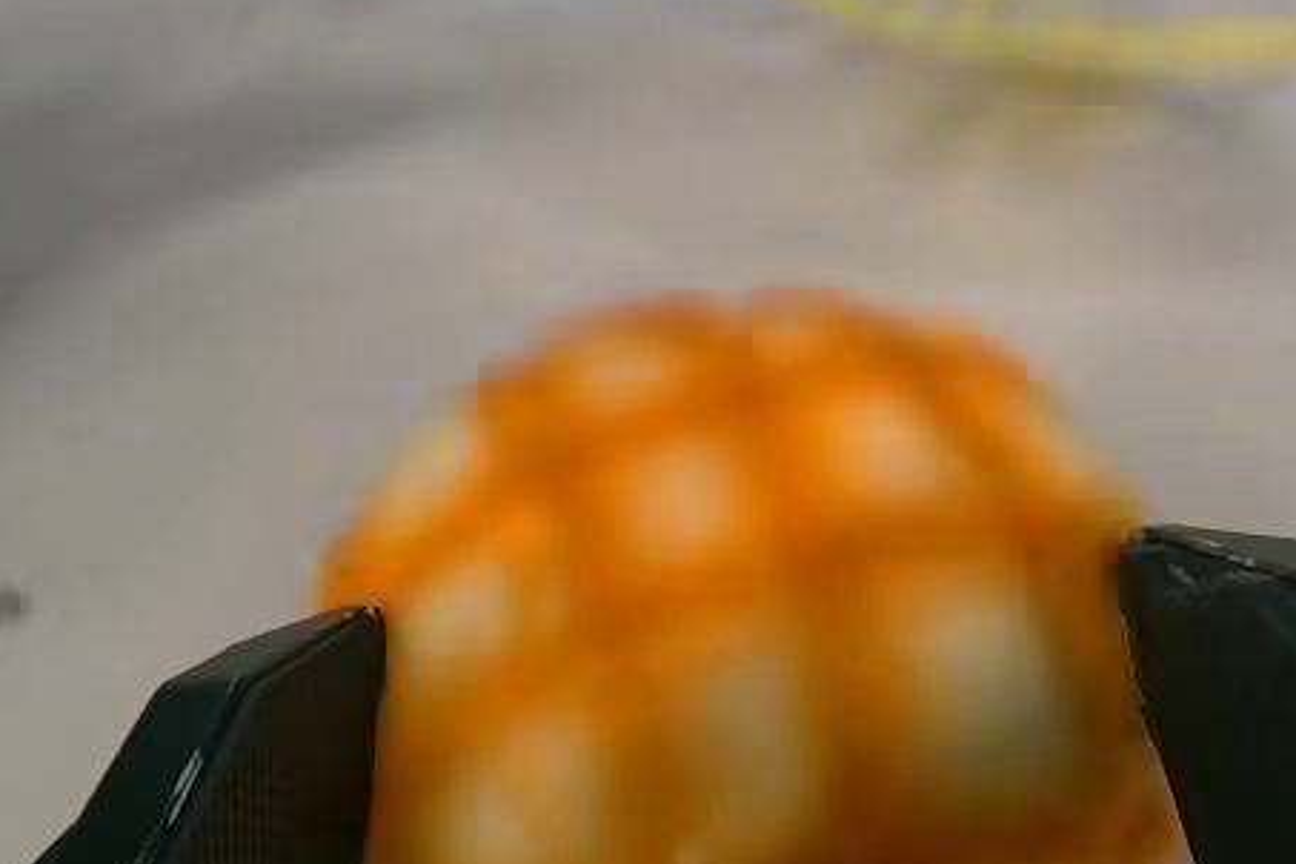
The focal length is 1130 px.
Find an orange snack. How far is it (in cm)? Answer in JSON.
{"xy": [779, 819], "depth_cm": 7.8}
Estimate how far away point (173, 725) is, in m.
0.074
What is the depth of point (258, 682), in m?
0.078
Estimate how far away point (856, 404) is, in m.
0.096
